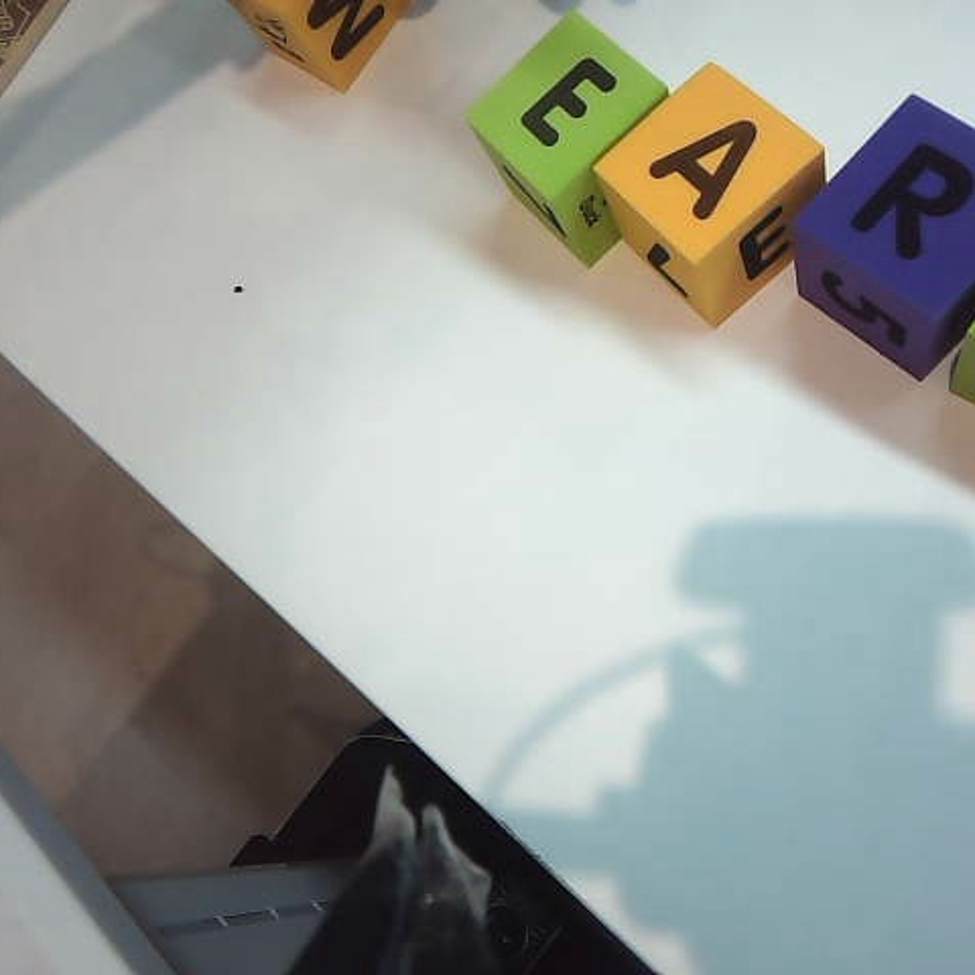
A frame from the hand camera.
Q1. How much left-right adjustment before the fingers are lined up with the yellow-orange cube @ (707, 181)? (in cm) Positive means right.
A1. 6.7

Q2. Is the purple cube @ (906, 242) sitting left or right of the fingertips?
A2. right

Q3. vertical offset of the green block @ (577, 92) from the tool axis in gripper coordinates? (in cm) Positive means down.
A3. -3.2

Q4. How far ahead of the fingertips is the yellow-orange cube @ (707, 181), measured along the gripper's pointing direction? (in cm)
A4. 22.8

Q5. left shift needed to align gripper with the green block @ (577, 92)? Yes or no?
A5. no

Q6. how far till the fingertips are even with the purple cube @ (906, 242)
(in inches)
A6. 7.7

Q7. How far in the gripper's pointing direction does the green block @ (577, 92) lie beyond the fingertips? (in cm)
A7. 26.6

